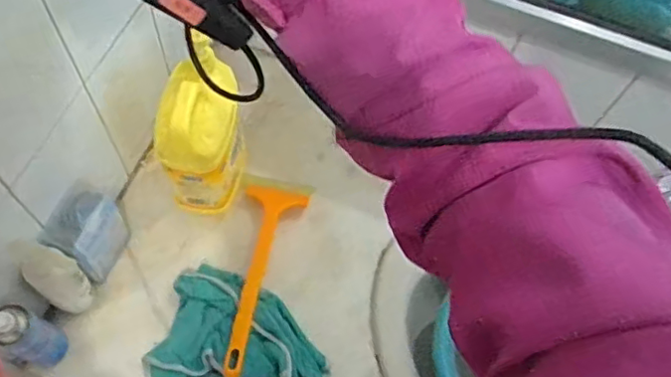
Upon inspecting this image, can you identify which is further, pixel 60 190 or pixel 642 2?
pixel 642 2

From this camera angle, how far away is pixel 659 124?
830 millimetres

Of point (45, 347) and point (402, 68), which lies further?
point (45, 347)

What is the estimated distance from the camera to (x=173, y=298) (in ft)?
2.72

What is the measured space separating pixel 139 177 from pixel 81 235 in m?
0.21

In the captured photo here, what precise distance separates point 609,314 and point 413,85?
14.1 centimetres

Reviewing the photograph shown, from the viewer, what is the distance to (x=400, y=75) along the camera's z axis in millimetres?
307

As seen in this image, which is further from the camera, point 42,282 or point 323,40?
point 42,282

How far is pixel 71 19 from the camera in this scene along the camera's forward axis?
624mm

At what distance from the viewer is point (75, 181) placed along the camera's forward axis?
2.433 ft

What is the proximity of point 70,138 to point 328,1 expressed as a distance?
0.51 m

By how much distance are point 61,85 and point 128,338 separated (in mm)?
341

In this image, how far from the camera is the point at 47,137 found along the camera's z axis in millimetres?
672

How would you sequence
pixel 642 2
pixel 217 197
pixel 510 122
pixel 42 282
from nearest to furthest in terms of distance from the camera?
pixel 510 122
pixel 42 282
pixel 217 197
pixel 642 2

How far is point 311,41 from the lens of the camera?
12.46 inches

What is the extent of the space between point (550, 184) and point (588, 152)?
0.105 feet

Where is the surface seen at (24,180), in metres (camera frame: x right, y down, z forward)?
(-0.341, -0.009, 0.654)

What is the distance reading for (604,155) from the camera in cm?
29.7

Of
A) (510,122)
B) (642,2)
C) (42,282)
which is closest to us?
(510,122)

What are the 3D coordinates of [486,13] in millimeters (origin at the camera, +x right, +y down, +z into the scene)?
(199, -231, 829)

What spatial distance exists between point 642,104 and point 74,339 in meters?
0.80

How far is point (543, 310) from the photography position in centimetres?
24.2

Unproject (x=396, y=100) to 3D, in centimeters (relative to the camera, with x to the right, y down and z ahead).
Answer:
(3.0, -4.4, 31.2)
